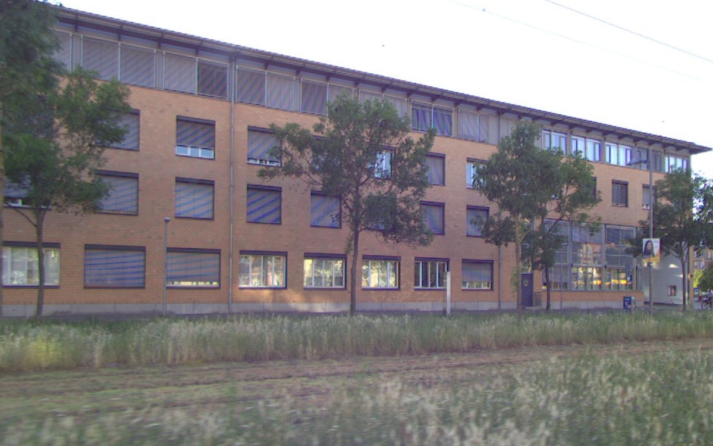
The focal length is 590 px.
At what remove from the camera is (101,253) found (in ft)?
97.9

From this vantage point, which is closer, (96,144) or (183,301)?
(96,144)

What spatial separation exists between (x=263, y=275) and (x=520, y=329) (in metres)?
21.6

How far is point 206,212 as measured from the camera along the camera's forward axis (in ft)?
106

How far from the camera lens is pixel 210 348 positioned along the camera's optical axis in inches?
441

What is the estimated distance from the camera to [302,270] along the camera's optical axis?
34.5m

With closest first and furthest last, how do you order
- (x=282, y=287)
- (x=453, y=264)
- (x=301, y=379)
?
1. (x=301, y=379)
2. (x=282, y=287)
3. (x=453, y=264)

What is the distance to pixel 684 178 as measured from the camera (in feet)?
129

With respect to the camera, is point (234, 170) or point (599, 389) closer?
point (599, 389)

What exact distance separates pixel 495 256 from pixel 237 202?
60.1ft

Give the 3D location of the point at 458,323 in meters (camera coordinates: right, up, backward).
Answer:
(2.60, -2.44, -14.59)

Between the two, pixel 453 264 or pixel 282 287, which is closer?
pixel 282 287

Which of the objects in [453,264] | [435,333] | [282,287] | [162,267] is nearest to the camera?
[435,333]

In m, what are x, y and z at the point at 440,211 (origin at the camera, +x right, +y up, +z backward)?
(5.63, 0.71, -39.06)

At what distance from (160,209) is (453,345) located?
21.8m

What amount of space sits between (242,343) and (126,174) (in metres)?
22.0

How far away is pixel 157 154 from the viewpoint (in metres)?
31.3

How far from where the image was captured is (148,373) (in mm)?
9321

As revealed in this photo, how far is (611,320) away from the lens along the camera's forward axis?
16.7 metres

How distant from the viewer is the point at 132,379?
875cm

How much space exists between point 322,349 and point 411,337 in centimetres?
222

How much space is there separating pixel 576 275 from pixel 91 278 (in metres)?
33.6

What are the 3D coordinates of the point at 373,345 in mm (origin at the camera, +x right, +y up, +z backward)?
(372, -2565, -12622)
